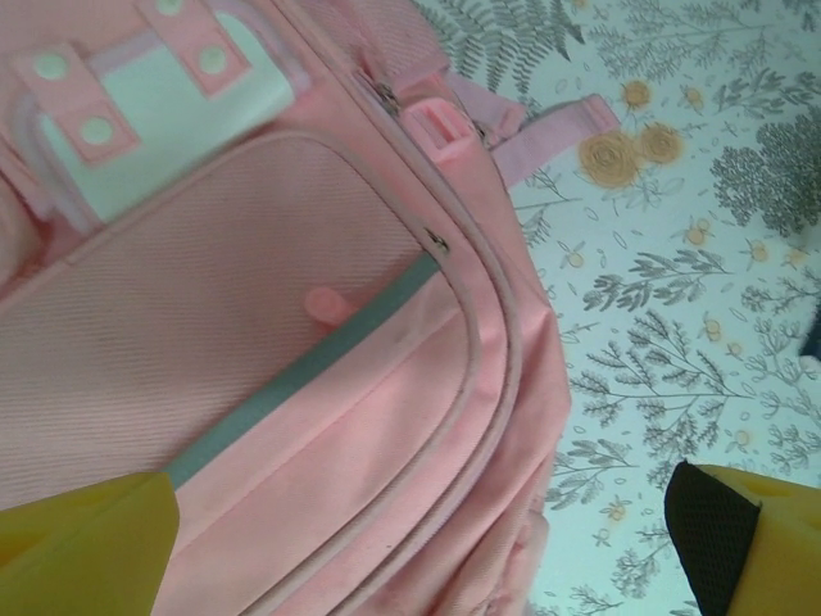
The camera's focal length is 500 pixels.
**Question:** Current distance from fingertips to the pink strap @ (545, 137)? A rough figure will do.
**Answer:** Around 28 centimeters.

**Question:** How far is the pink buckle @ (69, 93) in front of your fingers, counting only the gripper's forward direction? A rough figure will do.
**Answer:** Around 16 centimeters.

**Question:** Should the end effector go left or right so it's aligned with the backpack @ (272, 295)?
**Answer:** Left.

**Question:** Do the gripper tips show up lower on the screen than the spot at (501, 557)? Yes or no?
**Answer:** No.

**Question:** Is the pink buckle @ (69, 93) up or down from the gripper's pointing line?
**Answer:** Up.

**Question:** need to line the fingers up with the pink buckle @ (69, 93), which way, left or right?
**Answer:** Left.

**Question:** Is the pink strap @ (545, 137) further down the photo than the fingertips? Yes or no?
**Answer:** No.

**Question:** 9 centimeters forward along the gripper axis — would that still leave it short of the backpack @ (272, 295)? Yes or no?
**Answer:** Yes.

